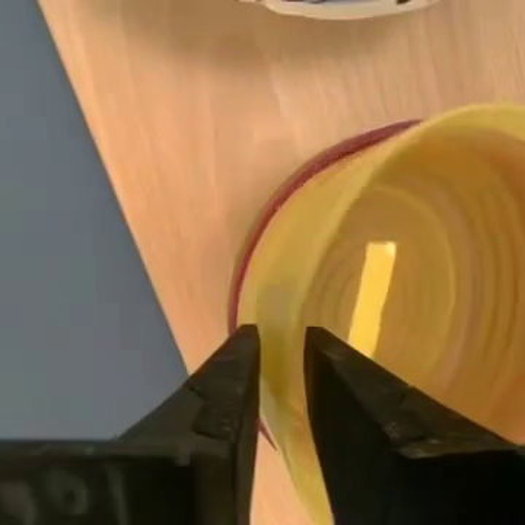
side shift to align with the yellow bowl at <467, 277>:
2.6 inches to the right
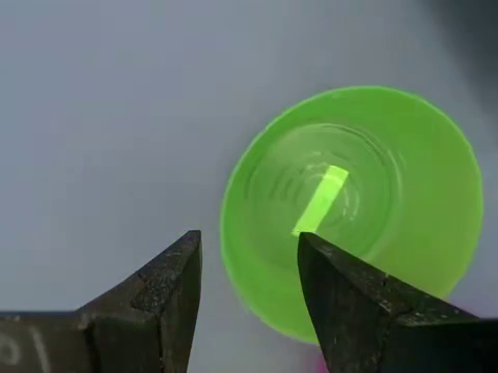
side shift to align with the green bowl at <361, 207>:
2.6 inches to the right
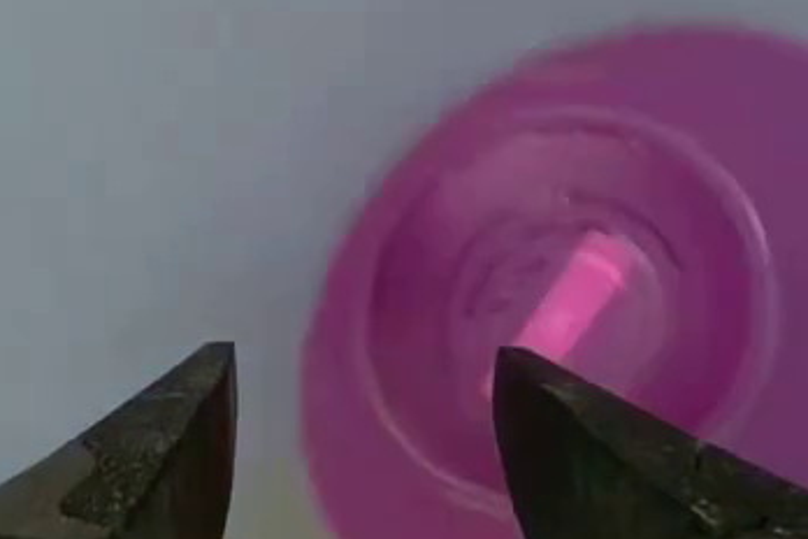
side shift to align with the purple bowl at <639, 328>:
2.3 inches to the right
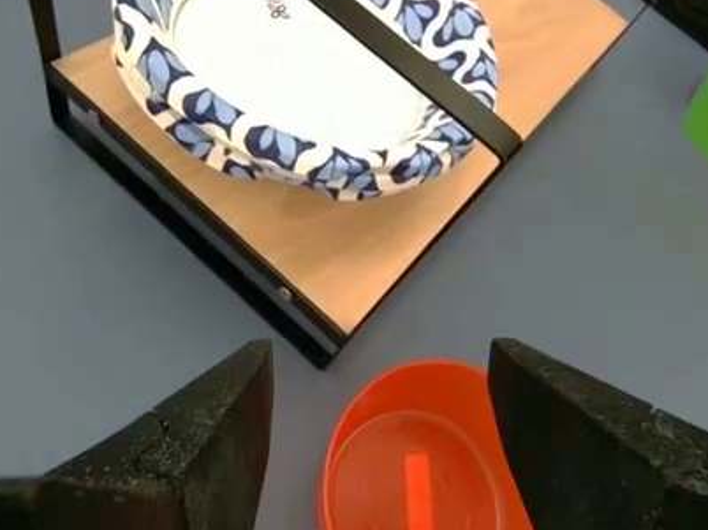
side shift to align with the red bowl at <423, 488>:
1.4 inches to the right
